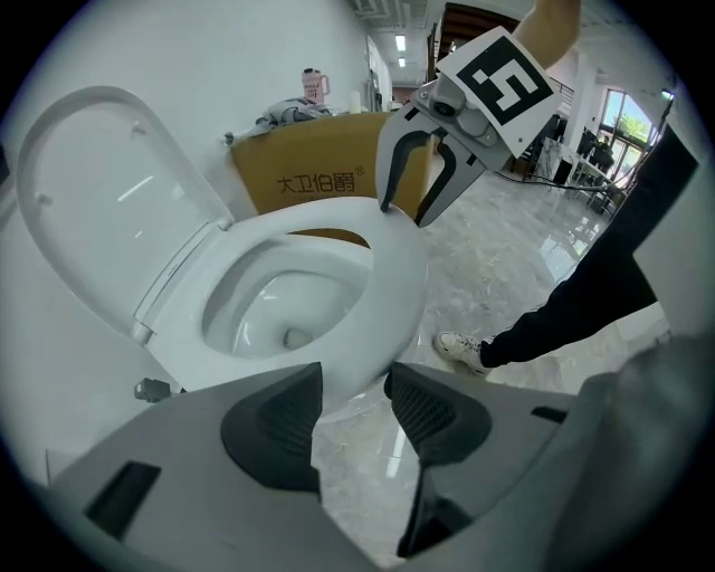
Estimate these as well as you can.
**Between the large cardboard box located at [317, 180] and the point at [360, 140], which is at greater depth?**
the large cardboard box located at [317, 180]

**Is the point at [470, 306] more remote from the camera than the point at [387, 230]? (Y/N)**
Y

**What is the depth value of the point at [303, 131]?**
0.435 m

**what's the real distance the large cardboard box located at [317, 180] to the point at [492, 222]**
1.199 m

**In terms of depth, which comes first from the camera: the point at [492, 222] or the point at [212, 282]?**
the point at [212, 282]

